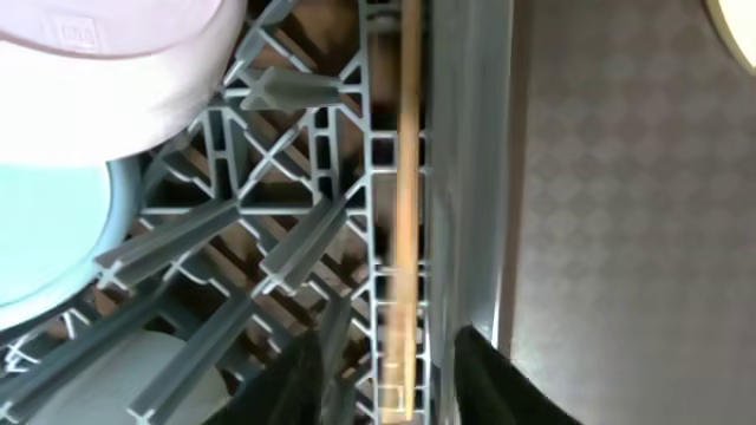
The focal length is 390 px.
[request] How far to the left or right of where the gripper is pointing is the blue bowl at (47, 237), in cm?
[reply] 11.0 left
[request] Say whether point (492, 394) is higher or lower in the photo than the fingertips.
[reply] lower
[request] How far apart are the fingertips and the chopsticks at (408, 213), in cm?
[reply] 8.9
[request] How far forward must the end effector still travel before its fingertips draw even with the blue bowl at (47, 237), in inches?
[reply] 1.5
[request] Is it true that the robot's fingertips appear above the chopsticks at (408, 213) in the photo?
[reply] no
